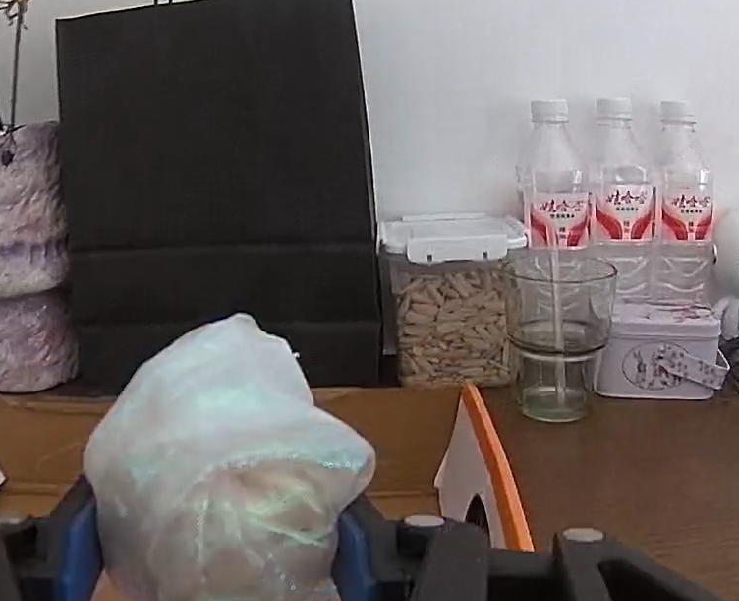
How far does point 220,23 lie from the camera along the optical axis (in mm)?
527

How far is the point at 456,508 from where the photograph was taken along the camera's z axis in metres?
0.372

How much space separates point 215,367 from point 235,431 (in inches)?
0.71

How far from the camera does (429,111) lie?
0.636 m

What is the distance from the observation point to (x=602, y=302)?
538 mm

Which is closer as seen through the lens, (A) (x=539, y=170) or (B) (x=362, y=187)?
(B) (x=362, y=187)

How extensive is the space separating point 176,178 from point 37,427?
0.750ft

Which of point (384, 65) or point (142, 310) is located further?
point (384, 65)

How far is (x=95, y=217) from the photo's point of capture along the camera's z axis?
56.0 centimetres

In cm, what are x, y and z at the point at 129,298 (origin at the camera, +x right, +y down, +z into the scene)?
(-19.5, -0.2, 57.4)

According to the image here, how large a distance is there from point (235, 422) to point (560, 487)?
1.167 ft

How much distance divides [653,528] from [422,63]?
428mm

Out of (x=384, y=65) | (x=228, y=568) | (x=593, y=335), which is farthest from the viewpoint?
(x=384, y=65)

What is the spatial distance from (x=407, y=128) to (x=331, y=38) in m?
0.145

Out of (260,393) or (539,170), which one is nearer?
(260,393)

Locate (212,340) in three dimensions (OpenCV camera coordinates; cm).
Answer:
(-3.1, 0.8, 14.1)

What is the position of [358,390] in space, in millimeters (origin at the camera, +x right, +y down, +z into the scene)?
(-6, 50, 409)

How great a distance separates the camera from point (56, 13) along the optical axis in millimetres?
620

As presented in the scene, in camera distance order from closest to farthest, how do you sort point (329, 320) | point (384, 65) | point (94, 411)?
point (94, 411), point (329, 320), point (384, 65)

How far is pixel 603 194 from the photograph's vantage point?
0.603 metres

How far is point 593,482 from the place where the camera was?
0.438 meters

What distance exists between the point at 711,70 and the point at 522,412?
14.52 inches

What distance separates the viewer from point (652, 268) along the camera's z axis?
61.5 centimetres
